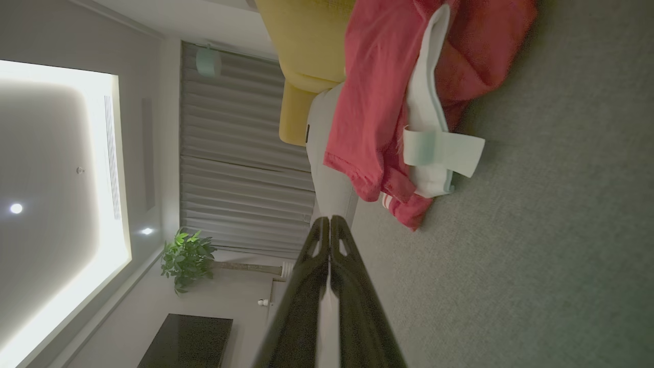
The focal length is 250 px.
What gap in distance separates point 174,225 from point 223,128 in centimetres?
175.7

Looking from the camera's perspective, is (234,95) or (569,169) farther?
(234,95)

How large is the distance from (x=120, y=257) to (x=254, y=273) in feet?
5.489

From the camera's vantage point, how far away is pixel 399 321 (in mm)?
230

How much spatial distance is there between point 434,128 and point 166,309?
361.2cm

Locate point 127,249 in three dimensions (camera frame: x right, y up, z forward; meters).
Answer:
(-2.494, -0.567, 3.088)

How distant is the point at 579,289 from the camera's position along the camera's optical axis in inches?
4.18

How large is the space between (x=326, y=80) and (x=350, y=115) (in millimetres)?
1458

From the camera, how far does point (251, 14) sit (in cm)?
159.6

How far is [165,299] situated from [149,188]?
62.87 inches

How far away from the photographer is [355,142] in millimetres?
237

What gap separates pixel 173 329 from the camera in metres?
2.600

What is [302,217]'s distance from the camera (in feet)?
13.804

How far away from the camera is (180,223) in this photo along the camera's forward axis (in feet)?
13.191

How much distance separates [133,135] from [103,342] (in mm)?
2299

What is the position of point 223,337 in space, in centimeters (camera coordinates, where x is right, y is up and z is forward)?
(-111.0, -141.0, 264.7)

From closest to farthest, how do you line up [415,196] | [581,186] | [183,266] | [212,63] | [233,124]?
1. [581,186]
2. [415,196]
3. [212,63]
4. [183,266]
5. [233,124]

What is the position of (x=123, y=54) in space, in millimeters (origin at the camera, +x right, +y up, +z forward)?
(-2187, 1606, 2596)

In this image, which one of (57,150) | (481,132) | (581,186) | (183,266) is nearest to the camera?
(581,186)

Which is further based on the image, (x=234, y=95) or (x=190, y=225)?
(x=190, y=225)

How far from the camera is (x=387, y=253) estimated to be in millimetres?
273

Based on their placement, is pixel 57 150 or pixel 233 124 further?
pixel 233 124

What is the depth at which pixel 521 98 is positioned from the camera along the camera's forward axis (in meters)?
0.143
